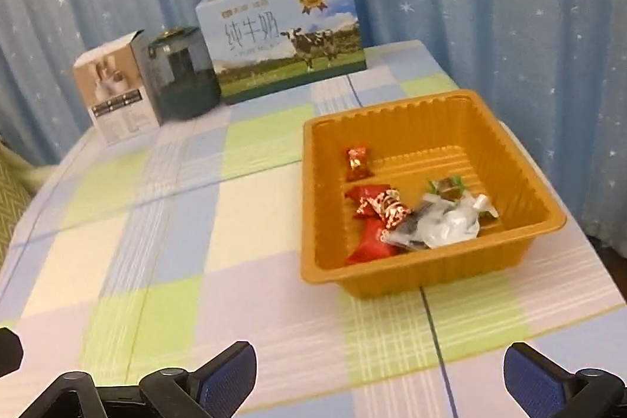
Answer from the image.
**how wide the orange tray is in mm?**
About 215 millimeters, judging by the image.

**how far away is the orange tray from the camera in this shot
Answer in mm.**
About 542 millimeters.

